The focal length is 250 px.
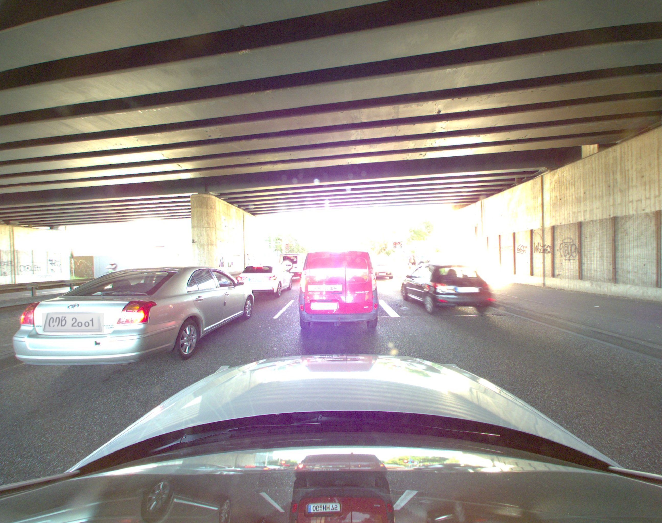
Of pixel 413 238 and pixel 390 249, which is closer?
pixel 413 238

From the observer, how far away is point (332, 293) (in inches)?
203

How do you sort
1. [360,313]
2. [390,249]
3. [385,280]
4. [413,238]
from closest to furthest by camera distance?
[360,313]
[385,280]
[413,238]
[390,249]

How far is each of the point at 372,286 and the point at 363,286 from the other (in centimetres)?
21

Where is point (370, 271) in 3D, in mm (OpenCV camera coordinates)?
(753, 232, 5280)

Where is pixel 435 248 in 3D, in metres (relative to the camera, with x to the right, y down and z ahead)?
(27.10, -3.22, 67.04)

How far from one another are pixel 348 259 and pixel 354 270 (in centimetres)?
25

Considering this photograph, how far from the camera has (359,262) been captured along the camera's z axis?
17.3 ft

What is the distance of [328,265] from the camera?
5.21 m

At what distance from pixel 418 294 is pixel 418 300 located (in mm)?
368

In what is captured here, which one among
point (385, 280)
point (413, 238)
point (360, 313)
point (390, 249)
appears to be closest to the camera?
point (360, 313)

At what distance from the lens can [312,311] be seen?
17.0 ft

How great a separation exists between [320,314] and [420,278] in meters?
4.09

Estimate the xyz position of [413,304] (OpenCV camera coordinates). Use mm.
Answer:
(2616, 1458, 8340)

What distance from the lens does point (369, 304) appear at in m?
5.24

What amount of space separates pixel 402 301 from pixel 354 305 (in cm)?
421

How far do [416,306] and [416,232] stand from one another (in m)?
63.8

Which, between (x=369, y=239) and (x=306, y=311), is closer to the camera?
(x=306, y=311)

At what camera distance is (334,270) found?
5193mm

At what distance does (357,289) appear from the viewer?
17.0 ft

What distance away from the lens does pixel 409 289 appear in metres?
8.65

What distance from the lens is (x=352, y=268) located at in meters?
5.23

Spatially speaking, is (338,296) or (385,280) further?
(385,280)
